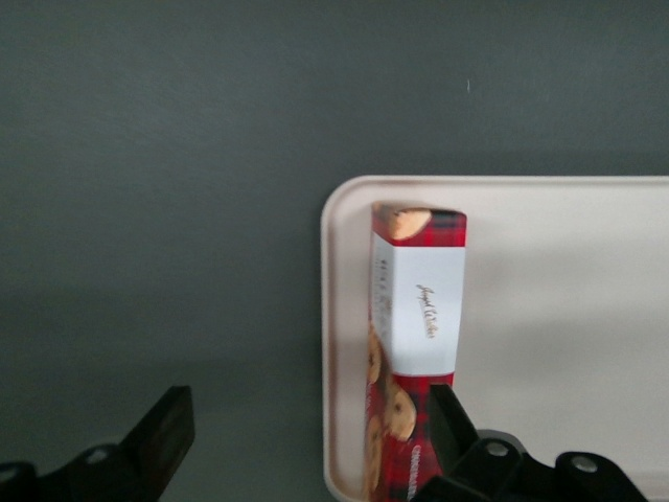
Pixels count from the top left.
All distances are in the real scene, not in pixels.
[INFO] est. distance point (199, 289) to point (175, 62): 14 centimeters
[INFO] point (13, 172) or point (401, 406) farther away: Point (13, 172)
[INFO] distance point (13, 172) to point (25, 88): 5 centimeters
[INFO] point (175, 62) z-depth: 23 centimeters
[INFO] Euclidean point (88, 371)–point (401, 406): 21 centimeters
